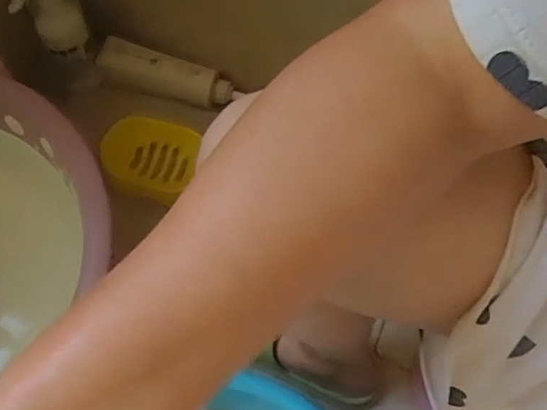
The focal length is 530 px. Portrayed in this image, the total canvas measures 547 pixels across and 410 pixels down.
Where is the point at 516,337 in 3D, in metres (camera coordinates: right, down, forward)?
(0.138, 0.075, 0.310)

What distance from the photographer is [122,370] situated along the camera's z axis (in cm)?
17.3

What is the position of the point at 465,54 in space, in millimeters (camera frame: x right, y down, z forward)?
(73, -57, 206)

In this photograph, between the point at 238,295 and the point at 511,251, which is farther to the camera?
the point at 511,251

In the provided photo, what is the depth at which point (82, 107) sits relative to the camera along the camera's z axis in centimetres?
90.2

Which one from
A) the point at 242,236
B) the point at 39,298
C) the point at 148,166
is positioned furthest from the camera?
the point at 148,166

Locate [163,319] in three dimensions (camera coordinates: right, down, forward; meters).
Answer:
(-0.037, 0.039, 0.179)

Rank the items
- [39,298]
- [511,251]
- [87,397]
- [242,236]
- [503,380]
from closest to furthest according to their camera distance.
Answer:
1. [87,397]
2. [242,236]
3. [511,251]
4. [503,380]
5. [39,298]

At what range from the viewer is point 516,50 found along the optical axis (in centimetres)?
19.0

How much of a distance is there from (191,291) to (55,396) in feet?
0.177

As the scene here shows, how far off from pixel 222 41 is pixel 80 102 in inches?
10.40

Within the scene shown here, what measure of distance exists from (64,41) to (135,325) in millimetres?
694

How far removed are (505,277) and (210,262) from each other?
18.0 centimetres

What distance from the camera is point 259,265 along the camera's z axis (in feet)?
0.620

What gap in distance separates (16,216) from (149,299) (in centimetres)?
63.5

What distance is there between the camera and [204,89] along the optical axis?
84.1 cm

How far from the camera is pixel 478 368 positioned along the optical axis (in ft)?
1.107

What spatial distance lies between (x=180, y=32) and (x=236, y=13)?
0.126 m

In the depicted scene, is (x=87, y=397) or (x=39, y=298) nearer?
(x=87, y=397)

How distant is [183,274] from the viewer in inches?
7.20

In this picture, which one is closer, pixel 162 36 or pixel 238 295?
pixel 238 295

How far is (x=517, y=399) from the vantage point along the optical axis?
1.188ft

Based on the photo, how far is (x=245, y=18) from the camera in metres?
0.824
